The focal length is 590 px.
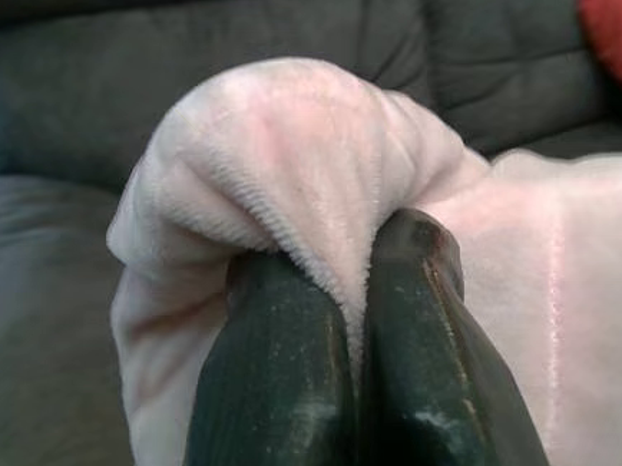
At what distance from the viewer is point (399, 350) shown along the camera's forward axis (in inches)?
2.45

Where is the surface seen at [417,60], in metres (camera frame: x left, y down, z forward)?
(-0.165, -0.267, 0.883)

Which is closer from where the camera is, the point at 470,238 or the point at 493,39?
the point at 470,238

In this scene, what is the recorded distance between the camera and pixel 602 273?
11.0 centimetres

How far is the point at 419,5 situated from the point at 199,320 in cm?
87.1

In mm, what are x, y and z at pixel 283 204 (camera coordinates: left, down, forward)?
(3, -4, 71)

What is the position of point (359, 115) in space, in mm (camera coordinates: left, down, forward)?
(-7, -17, 83)

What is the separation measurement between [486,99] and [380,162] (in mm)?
899

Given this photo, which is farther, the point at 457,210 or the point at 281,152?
the point at 457,210

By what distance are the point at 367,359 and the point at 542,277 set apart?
0.188 feet

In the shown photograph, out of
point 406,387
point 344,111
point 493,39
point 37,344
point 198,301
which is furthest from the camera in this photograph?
point 493,39

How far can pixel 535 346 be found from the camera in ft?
0.345

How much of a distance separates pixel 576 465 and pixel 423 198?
2.00 inches

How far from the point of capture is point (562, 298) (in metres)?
0.108

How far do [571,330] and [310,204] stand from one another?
2.45 inches

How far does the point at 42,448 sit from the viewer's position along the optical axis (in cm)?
38.9

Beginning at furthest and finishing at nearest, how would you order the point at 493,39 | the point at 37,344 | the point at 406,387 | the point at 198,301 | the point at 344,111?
the point at 493,39, the point at 37,344, the point at 198,301, the point at 344,111, the point at 406,387

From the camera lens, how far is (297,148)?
0.074 meters

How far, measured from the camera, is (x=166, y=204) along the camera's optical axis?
79 mm

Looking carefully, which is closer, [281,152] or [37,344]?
[281,152]

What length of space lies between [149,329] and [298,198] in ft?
0.196

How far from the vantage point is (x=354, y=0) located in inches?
33.10

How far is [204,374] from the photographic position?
6.3 cm
